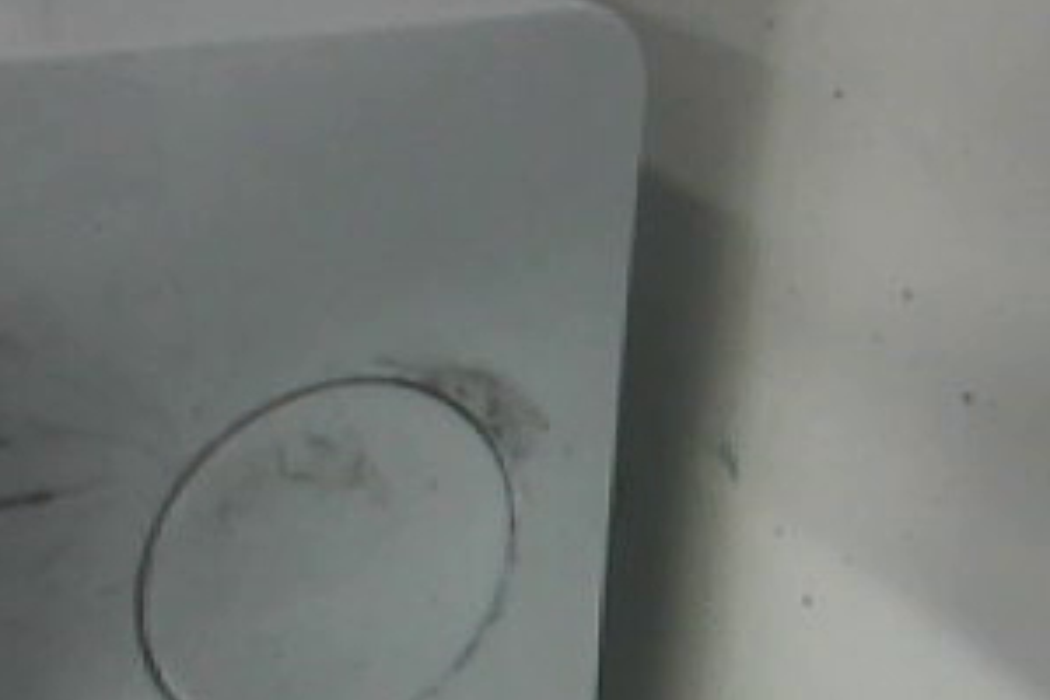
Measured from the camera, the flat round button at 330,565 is 6 inches away.
